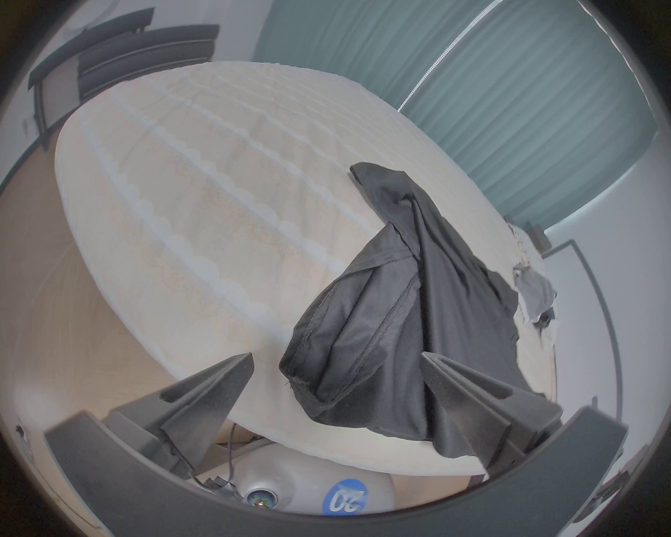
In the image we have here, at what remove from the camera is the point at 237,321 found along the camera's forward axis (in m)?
0.116

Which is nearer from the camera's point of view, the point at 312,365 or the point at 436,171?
the point at 312,365

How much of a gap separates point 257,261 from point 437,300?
0.206 meters

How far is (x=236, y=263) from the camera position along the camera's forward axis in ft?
0.430

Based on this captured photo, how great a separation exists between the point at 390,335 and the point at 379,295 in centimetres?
3.8

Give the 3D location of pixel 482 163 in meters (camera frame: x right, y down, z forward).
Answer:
(1.191, -0.853, 1.085)

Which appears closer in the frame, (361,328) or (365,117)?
(361,328)

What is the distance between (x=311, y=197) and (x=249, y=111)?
0.675 feet

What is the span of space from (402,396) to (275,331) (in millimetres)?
124

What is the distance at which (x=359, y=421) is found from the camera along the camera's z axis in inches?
4.44

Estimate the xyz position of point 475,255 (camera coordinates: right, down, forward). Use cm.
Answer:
(32.6, -3.0, 35.6)

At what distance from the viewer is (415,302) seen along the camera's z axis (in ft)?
0.628

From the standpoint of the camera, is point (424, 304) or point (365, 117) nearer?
point (424, 304)

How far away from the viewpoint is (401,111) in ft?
3.689

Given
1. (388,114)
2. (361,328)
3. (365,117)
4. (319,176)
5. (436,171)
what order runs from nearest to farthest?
(361,328) < (319,176) < (365,117) < (436,171) < (388,114)

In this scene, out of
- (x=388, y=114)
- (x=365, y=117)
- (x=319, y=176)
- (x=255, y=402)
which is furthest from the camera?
(x=388, y=114)

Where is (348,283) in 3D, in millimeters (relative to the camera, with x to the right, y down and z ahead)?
(12, 13, 163)

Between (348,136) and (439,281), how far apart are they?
0.315 m

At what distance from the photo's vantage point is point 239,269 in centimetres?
13.1

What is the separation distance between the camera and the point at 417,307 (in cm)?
18.9

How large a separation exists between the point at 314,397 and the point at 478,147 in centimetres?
179.2

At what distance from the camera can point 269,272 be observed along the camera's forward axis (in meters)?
0.141

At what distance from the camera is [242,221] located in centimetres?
14.7
